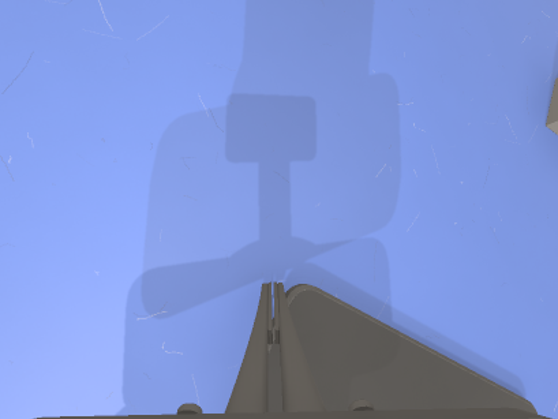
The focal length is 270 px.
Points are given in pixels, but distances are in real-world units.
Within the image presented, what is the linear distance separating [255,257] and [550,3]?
11.91 inches

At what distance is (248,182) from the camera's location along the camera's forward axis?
0.125 meters

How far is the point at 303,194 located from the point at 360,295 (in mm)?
56

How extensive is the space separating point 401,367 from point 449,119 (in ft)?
0.466

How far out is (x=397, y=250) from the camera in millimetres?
143

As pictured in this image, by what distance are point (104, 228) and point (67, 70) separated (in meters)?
0.066

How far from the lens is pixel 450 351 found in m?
0.143

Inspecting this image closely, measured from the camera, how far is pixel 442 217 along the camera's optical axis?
156mm

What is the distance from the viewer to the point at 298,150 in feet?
0.445

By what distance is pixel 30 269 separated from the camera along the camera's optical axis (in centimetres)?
9.4

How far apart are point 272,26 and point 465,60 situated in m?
0.130

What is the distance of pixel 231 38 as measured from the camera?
5.32 inches

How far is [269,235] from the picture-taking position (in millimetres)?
124

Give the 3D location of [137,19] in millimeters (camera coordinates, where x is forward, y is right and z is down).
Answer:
(122, -63, -83)

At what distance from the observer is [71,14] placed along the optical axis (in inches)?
4.50

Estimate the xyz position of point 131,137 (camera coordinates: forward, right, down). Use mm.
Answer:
(113, -61, -30)

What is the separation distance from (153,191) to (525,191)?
0.721 feet

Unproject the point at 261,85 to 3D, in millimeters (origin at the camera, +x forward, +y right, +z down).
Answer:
(136, -9, -60)
